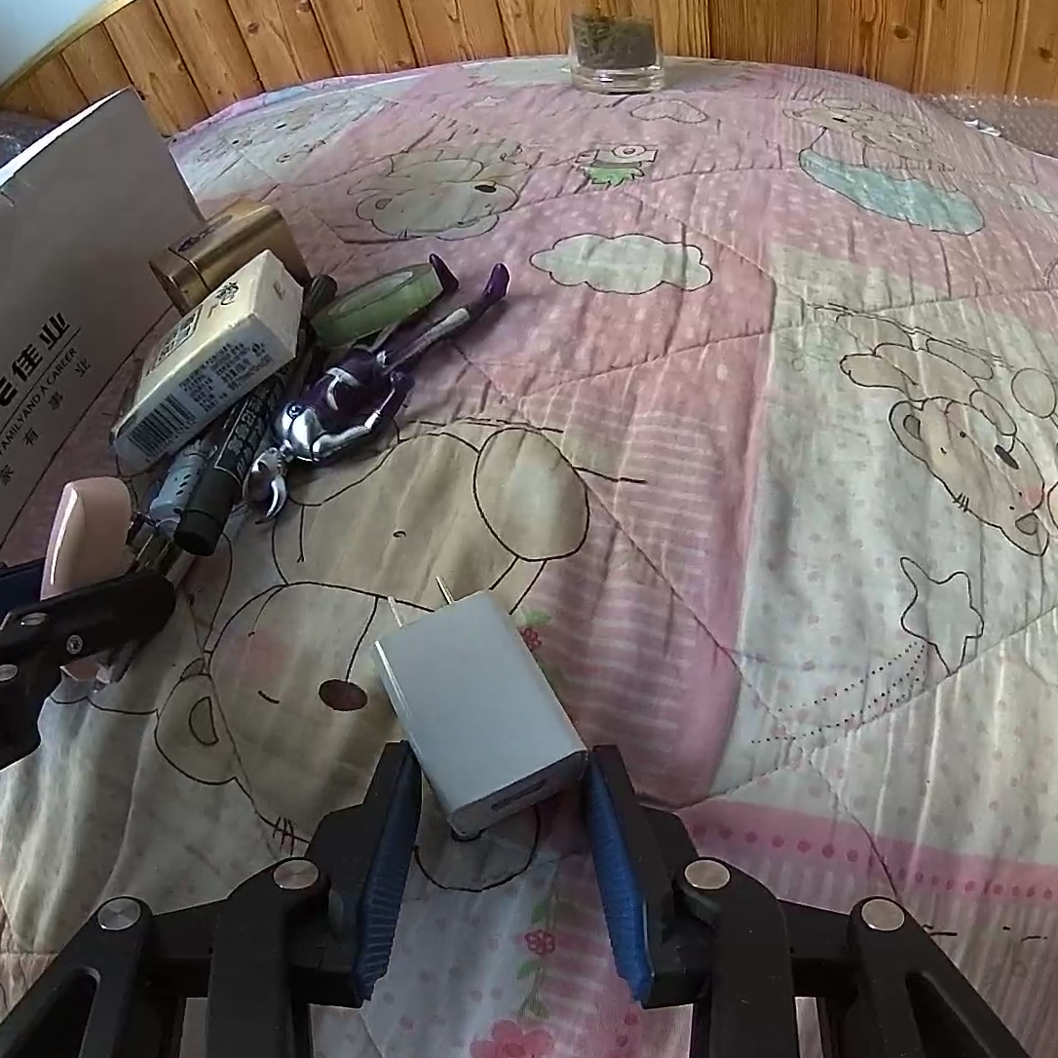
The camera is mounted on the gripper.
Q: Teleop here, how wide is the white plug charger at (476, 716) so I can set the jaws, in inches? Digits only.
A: 1.2
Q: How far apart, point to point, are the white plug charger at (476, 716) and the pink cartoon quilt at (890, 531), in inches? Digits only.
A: 4.7
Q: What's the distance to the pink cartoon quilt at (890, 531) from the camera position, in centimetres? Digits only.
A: 13.5
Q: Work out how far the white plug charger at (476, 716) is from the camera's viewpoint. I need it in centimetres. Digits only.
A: 11.7
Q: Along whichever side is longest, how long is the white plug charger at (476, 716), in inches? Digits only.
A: 1.8
